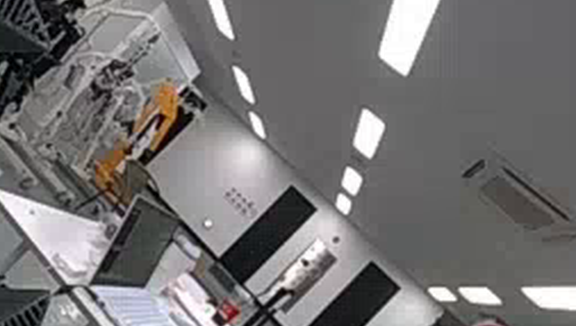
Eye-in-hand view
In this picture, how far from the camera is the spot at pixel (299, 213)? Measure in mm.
9097 mm

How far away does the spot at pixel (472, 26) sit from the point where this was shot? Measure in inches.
115.8 in

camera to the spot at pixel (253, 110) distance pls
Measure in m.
8.018 m

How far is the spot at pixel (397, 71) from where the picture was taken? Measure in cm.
397.8 cm

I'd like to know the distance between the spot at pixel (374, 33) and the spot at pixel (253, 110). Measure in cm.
443.5 cm

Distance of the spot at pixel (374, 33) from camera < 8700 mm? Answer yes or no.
yes

